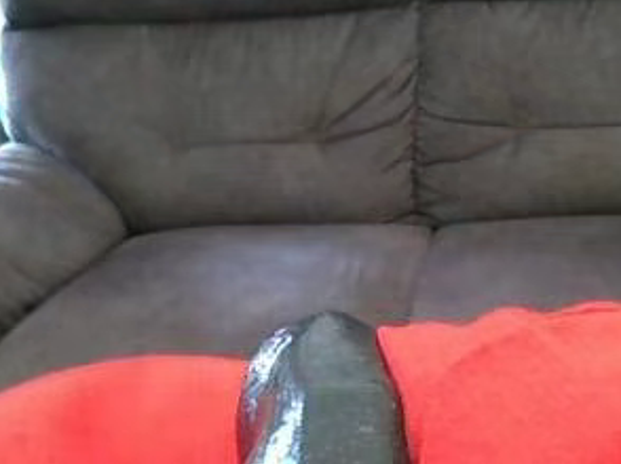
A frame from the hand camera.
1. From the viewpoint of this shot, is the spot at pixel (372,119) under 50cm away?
no
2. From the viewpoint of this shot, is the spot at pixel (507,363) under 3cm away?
no
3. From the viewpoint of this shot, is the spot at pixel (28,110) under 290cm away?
yes
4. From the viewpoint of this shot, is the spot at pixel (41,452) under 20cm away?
yes
